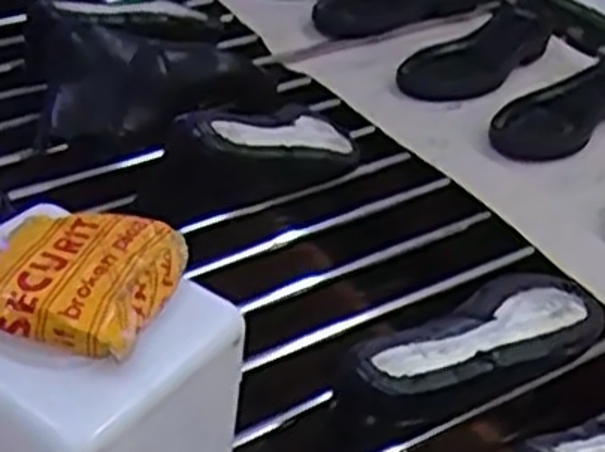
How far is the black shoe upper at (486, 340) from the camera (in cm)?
71.8
